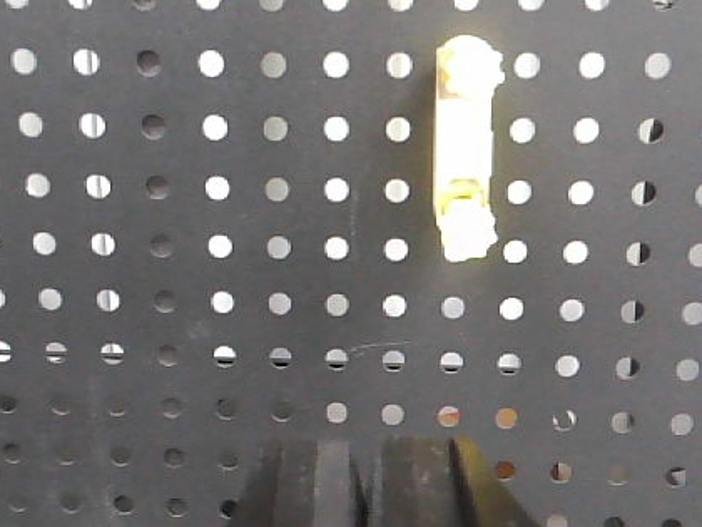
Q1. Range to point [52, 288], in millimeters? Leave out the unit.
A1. 234

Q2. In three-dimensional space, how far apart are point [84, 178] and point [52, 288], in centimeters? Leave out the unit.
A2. 3.3

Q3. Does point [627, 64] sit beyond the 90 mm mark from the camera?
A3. yes

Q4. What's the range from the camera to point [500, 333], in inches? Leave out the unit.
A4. 9.0

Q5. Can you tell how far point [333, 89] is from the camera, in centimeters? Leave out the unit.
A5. 21.7

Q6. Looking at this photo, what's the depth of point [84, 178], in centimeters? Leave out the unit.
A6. 22.6

